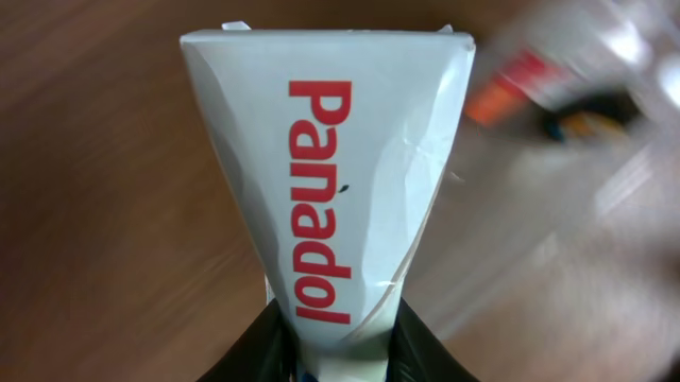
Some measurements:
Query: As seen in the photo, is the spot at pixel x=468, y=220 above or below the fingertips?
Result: Above.
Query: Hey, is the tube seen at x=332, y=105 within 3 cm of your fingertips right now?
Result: No.
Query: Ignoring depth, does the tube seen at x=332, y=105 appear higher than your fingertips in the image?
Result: Yes.
